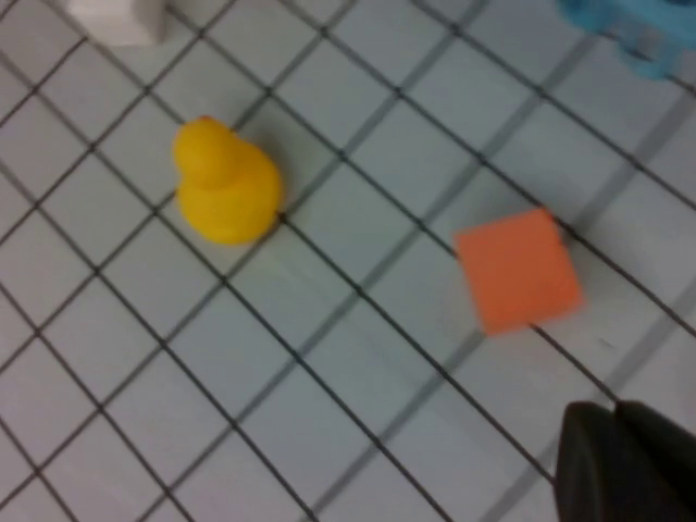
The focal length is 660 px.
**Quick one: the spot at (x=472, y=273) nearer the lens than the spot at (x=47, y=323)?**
Yes

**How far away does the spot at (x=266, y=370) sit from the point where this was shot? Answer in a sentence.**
The camera sees the spot at (x=266, y=370) at a depth of 30.1 cm.

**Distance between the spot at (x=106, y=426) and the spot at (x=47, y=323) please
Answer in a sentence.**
The spot at (x=106, y=426) and the spot at (x=47, y=323) sit about 6.1 cm from each other.

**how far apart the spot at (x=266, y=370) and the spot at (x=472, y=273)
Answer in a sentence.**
The spot at (x=266, y=370) and the spot at (x=472, y=273) sit about 10.6 cm from each other.

